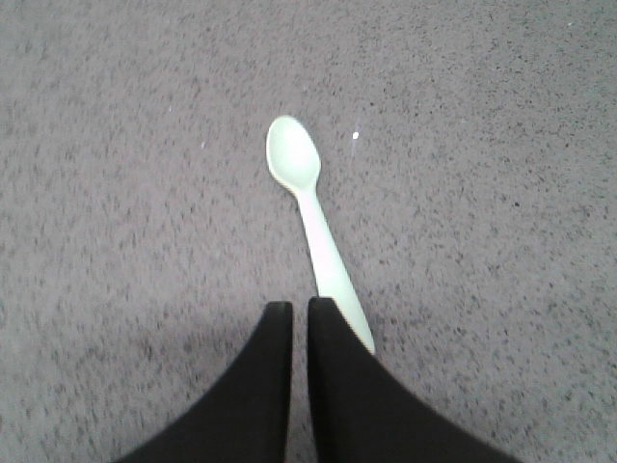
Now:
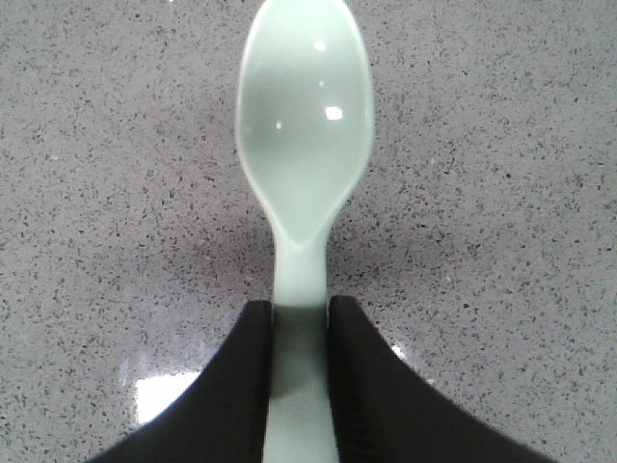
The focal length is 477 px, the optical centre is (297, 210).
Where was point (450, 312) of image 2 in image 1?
[478, 336]
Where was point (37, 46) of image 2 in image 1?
[80, 94]
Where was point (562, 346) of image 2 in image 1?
[602, 375]
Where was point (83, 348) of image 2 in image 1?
[76, 366]
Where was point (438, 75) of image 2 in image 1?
[439, 128]
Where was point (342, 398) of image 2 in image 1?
on the gripper
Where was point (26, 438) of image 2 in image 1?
out of view
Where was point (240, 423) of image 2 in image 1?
on the gripper
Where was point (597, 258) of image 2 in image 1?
out of view
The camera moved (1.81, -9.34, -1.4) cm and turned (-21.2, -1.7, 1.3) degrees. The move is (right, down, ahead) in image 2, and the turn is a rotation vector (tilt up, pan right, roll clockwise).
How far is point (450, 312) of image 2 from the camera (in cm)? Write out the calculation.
Match in image 1: (478, 336)
Lens distortion: small
Without the rotation = (478, 336) rotated by (21.2, 1.7, -1.3) degrees = (490, 153)
Parallax in y = 153 - 312 = -159 px
Pixels from centre = 153 - 210 = -57 px
Depth = (focal length × move down - pixels from centre × move ahead) / parallax = (477 × (-9.34) - (-57) × (-1.4)) / (-159) = (-4455.18 - 79.8) / (-159) = -4534.98 / (-159) = 28.5 cm
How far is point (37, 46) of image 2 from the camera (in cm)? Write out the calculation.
Match in image 1: (80, 94)
Lens distortion: small
Without the rotation = (80, 94) rotated by (21.2, 1.7, -1.3) degrees = (55, -113)
Parallax in y = -113 - 46 = -159 px
Pixels from centre = -113 - 210 = -323 px
Depth = (focal length × move down - pixels from centre × move ahead) / parallax = (477 × (-9.34) - (-323) × (-1.4)) / (-159) = (-4455.18 - 452.2) / (-159) = -4907.38 / (-159) = 30.9 cm
